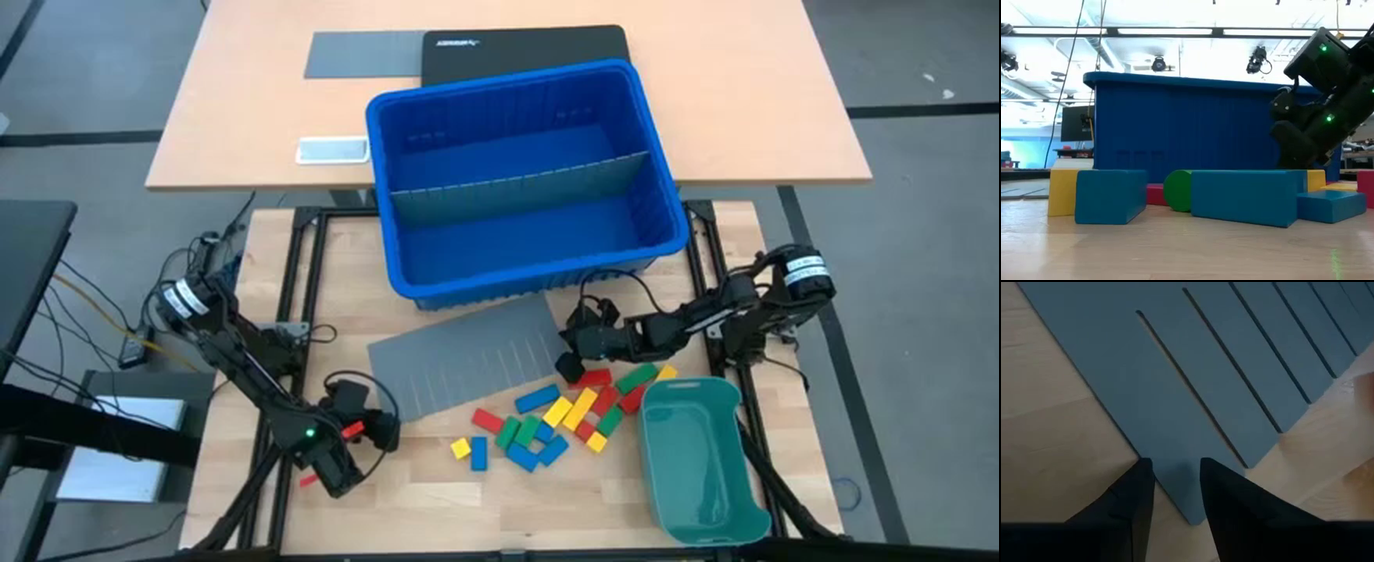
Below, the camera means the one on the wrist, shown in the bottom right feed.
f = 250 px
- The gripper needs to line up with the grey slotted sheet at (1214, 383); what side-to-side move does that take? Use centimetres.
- Right: 2.2 cm
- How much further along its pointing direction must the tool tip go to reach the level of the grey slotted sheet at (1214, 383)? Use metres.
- 0.033 m
